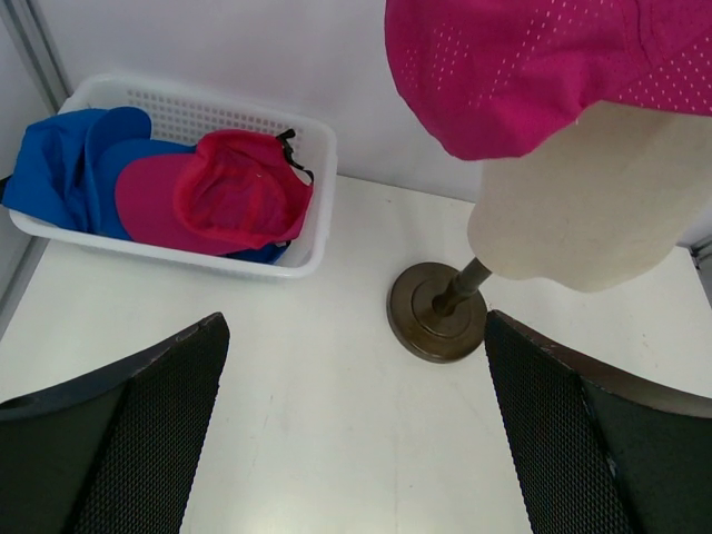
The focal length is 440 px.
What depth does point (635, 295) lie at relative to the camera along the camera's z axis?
772mm

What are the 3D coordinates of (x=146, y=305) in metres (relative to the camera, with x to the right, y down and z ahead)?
(-0.273, 0.044, 0.552)

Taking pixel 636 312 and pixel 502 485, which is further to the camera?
pixel 636 312

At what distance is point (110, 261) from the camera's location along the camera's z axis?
0.567 metres

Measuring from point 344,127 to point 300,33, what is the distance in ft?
0.504

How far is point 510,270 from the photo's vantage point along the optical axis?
0.450 meters

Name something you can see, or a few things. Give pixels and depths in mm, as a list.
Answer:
- white basket [317, 145]: 640 mm

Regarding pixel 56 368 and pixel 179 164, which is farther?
pixel 179 164

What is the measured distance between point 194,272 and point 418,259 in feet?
1.101

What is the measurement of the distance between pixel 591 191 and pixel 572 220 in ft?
0.114

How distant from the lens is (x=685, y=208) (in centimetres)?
30.7

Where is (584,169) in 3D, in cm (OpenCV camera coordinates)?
(16.0, -7.2, 30.6)

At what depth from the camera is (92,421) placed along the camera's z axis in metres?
0.074

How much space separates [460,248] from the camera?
72.3 centimetres

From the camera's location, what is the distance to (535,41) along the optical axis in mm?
180

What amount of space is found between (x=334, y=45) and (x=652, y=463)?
1.895ft

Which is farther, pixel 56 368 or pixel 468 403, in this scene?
pixel 468 403

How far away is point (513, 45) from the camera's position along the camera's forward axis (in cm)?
18.3
